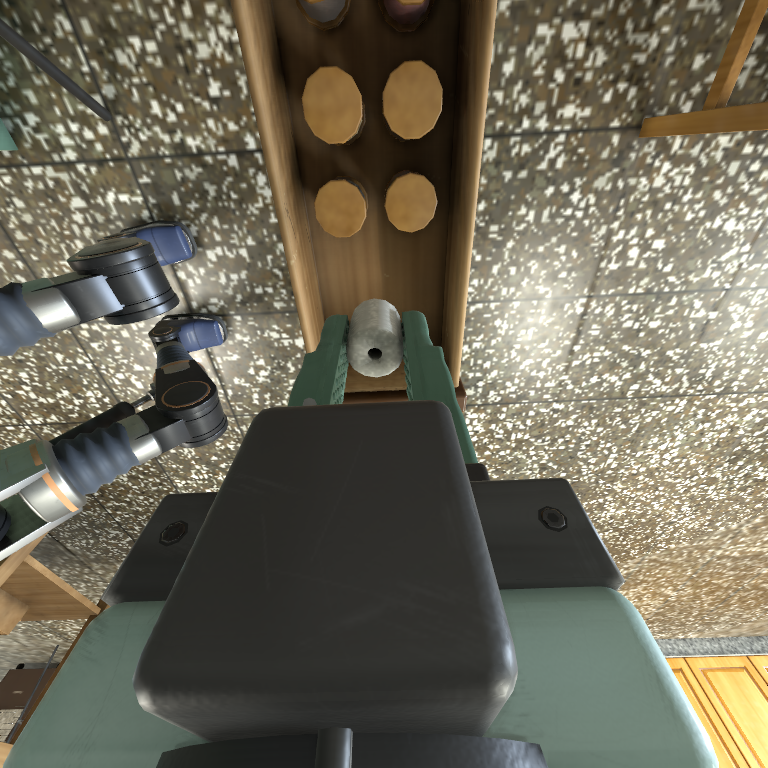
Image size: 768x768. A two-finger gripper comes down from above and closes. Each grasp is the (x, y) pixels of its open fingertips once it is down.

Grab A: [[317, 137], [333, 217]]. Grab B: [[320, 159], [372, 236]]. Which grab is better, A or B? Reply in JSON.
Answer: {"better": "B", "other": "finger_hits_object"}

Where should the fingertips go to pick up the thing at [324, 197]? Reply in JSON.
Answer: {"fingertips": [[336, 165], [349, 239]]}

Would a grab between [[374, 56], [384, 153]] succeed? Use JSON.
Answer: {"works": false, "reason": "blocked"}

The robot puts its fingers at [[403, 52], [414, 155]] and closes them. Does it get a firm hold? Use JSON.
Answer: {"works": true}

